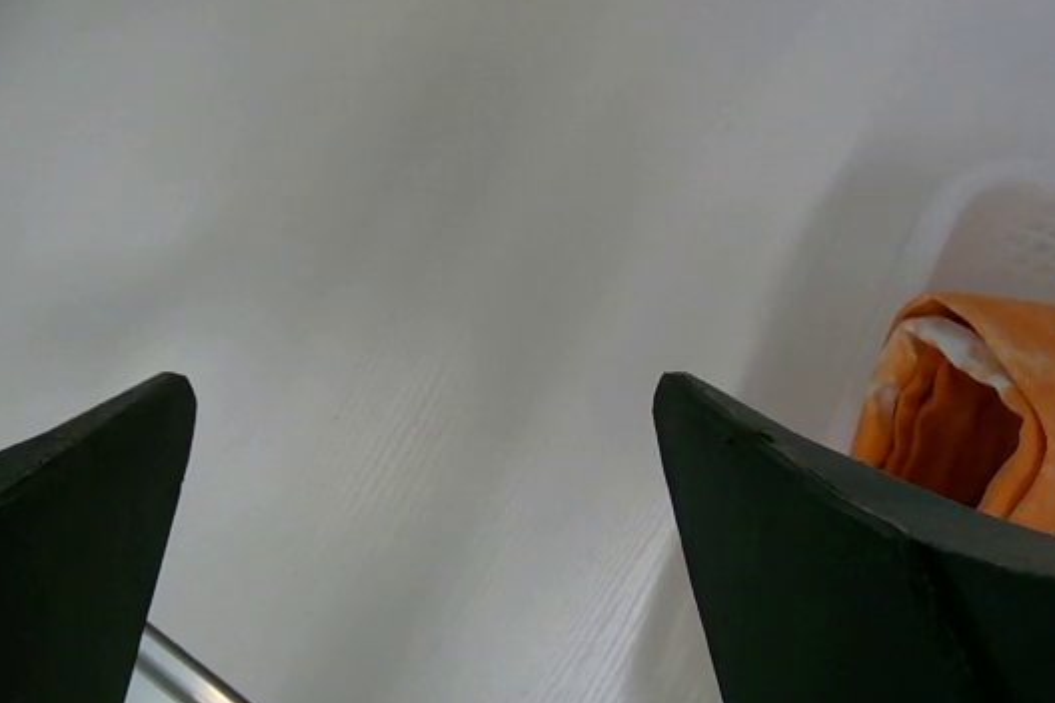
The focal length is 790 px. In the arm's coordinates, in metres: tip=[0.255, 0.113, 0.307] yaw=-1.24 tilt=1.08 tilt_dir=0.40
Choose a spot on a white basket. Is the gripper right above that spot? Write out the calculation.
White basket: at (998, 234)
Where the gripper would land: (493, 427)
Gap right in the image ≈ 0.223 m
Gap up in the image ≈ 0.079 m
Image right, in the arm's axes = (cos(yaw), sin(yaw)) = (cos(-1.24), sin(-1.24)) = (0.325, -0.946)
Image up, in the arm's axes = (-sin(yaw), cos(yaw)) = (0.946, 0.325)
Move = gap right × image right + gap up × image up = 0.223 × (0.325, -0.946) + 0.079 × (0.946, 0.325) = (0.147, -0.185) m
Target = tip + move = (0.255, 0.113) + (0.147, -0.185) = (0.402, -0.072) m
Length of the move = √(0.147² + (-0.185)²) = 0.236 m
Lined up (within 0.02 m)? 0.236 ≥ 0.02, so no
